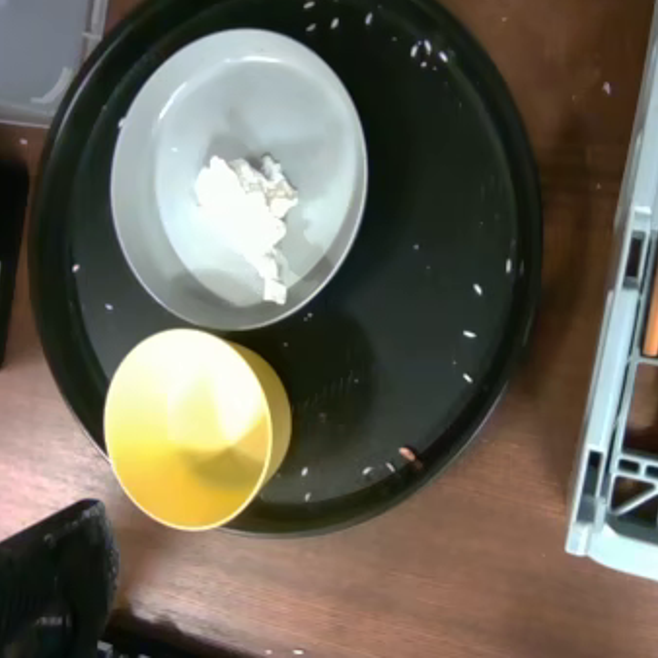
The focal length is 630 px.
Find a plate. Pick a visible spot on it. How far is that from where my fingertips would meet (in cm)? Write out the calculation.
Where the fingertips would meet: at (409, 538), depth ≈ 9.5 cm
Plate: at (246, 100), depth ≈ 41.3 cm
Ahead = object depth − fingertip depth = 41.3 − 9.5 = 31.8 cm
Right of the fingertips ≈ -10.8 cm
Down from the fingertips ≈ -17.0 cm
Total distance = √(ahead² + right² + down²) = √(31.8² + (-10.8)² + (-17.0)²) = 37.6 cm
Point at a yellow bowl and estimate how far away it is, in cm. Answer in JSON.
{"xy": [197, 405], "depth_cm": 42.6}
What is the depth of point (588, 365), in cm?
35.3
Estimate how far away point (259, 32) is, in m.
0.388
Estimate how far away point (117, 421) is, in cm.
39.8
